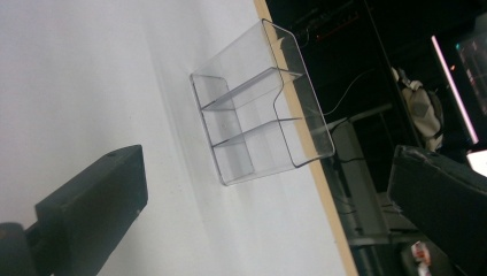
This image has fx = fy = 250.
How wide should I open the fingers to get around the organizer? I need it in cm. Tell me briefly.
Answer:
The organizer: about 11.7 centimetres.
What's the depth to the organizer? I need it in cm. Tell me briefly.
Answer:
Roughly 21.4 centimetres.
